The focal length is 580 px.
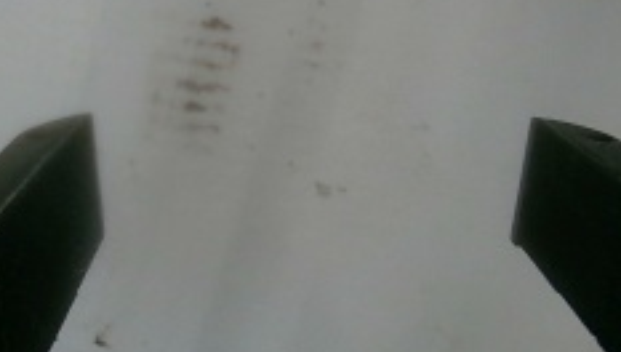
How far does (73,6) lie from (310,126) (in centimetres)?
14.5

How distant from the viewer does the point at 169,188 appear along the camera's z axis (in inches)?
11.92

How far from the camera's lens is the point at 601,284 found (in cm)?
9.0

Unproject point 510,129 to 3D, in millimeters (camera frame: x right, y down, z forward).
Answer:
(99, -24, 300)

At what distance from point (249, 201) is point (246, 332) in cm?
6.8

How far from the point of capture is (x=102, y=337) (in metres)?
0.307

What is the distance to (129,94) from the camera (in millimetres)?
301

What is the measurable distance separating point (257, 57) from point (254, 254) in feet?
0.338

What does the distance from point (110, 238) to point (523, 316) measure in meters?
0.215

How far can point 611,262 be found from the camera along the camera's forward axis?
0.087m

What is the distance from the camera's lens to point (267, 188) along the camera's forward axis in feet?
0.992

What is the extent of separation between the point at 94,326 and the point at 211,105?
0.134 m

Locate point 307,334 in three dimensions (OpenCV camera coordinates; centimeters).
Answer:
(-0.3, 8.1, 30.5)

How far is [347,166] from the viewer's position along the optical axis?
302 mm

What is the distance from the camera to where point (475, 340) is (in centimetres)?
30.5

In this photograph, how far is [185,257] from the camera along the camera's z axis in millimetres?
304

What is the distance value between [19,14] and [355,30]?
18.4 centimetres

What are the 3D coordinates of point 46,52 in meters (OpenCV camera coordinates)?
(-0.145, -0.068, 0.300)
